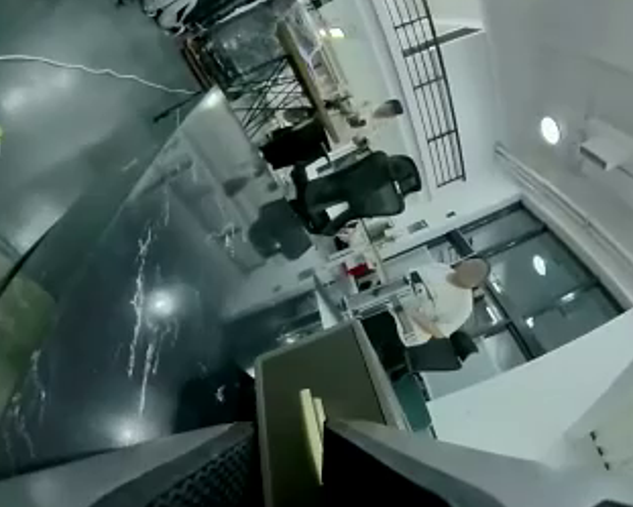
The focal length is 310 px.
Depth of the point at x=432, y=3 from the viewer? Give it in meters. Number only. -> 5.43
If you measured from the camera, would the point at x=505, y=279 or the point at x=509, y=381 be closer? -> point at x=509, y=381
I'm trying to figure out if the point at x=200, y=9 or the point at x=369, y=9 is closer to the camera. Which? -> point at x=200, y=9
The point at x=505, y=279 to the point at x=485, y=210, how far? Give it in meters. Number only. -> 1.77
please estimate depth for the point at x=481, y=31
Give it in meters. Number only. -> 5.38
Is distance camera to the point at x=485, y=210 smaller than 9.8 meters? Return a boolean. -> True
